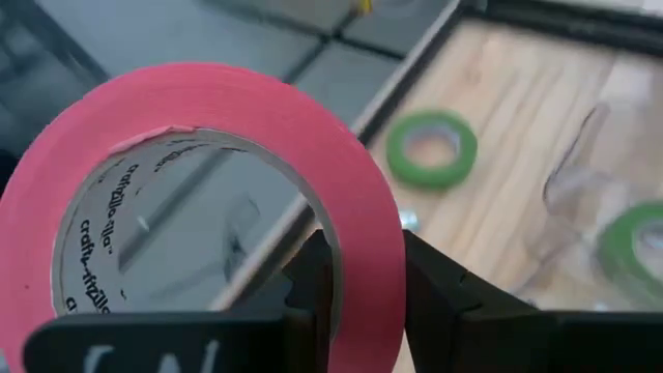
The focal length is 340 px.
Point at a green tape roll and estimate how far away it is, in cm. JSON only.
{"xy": [440, 176], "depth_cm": 43.1}
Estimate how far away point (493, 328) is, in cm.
5.0
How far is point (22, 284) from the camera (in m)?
0.10
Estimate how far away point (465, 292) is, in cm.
6.5
